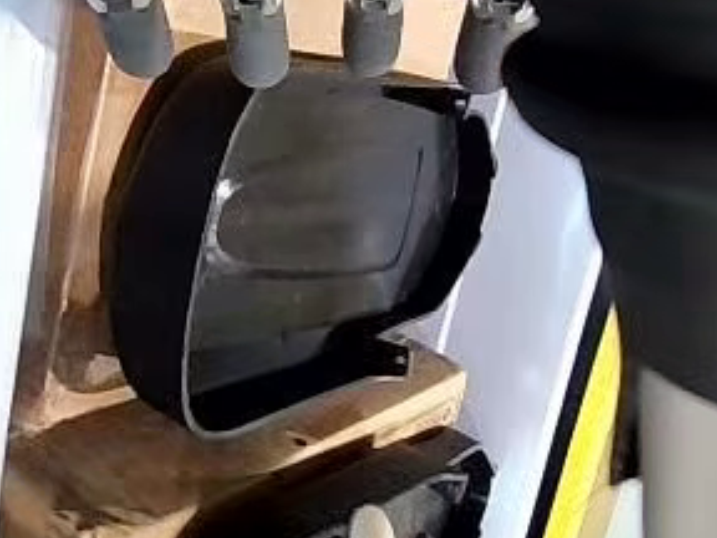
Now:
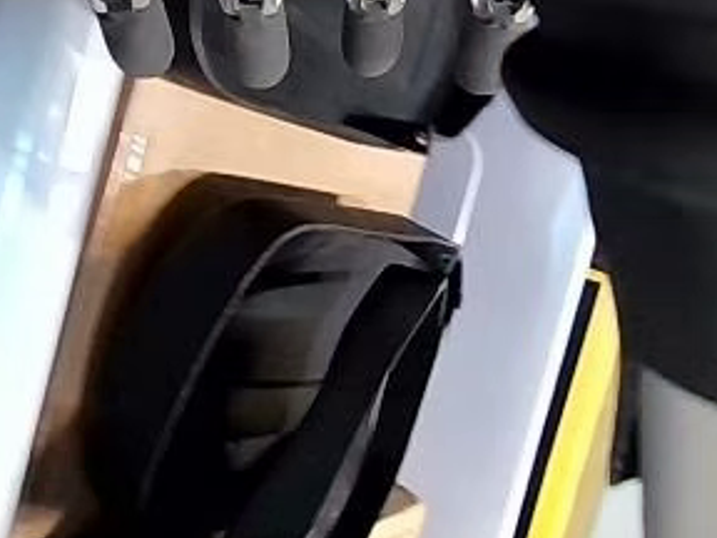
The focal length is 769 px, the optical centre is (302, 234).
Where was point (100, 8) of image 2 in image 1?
on the gripper
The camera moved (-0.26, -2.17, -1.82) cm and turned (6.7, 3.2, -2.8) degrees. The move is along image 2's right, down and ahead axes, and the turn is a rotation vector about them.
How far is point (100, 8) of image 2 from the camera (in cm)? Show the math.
Same point in image 1: it moves with the camera, so can't triangulate
Depth ≈ 14.2 cm
